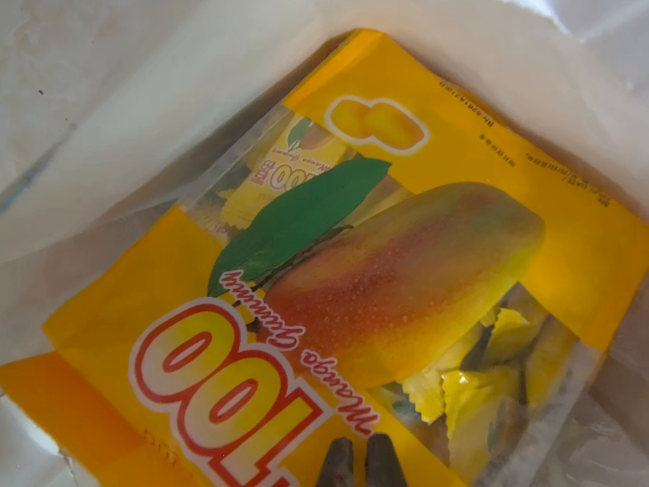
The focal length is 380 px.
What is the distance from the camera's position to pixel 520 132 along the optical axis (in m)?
0.129

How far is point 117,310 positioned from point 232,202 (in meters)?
0.043

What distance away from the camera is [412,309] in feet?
0.346

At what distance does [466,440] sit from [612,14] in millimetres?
99

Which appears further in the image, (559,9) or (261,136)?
(261,136)

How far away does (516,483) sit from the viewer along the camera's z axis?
0.093 metres

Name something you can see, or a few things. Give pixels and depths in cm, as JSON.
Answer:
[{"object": "yellow pouch", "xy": [394, 277], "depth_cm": 10.8}, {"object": "mango pouch", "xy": [337, 288], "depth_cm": 10.8}]

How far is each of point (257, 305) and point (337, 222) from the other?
32 mm

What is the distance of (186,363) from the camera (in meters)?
0.104

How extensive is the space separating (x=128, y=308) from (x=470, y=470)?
4.05 inches

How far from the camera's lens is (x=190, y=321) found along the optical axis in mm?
108

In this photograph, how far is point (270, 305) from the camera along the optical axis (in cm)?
10.7

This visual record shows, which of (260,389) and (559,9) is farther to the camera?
(260,389)

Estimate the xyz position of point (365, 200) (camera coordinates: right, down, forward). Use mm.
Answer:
(13, -13, 117)

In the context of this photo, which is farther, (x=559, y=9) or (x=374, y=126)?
(x=374, y=126)

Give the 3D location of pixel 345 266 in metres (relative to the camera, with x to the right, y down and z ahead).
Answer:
(0.007, 0.006, 0.110)

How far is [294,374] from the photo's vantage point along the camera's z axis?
0.335 ft

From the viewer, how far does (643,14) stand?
0.068 m
